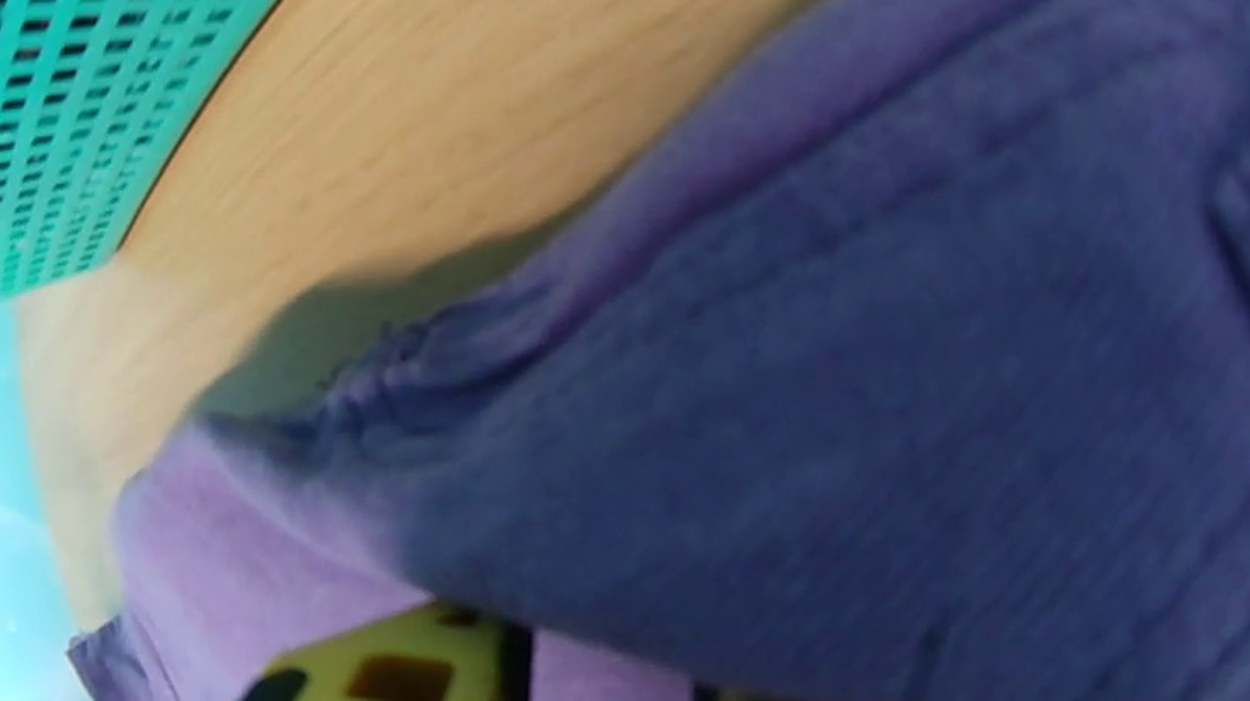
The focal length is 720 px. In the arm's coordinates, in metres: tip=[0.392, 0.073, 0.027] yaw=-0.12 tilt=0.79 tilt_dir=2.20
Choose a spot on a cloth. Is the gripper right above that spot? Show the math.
Cloth: at (877, 412)
Where the gripper would land: (686, 570)
Error right in the picture ≈ 0.032 m
Error up in the picture ≈ 0.029 m
Picture right, in the arm's axes = (cos(yaw), sin(yaw)) = (cos(-0.12), sin(-0.12)) = (0.993, -0.120)
Picture up, in the arm's axes = (-sin(yaw), cos(yaw)) = (0.120, 0.993)
Move = error right × picture right + error up × picture up = 0.032 × (0.993, -0.120) + 0.029 × (0.120, 0.993) = (0.035, 0.025) m
New position = tip + move = (0.392, 0.073) + (0.035, 0.025) = (0.427, 0.098) m
Length of the move = √(0.035² + 0.025²) = 0.043 m
Lined up (within 0.02 m)? 0.043 ≥ 0.02, so no
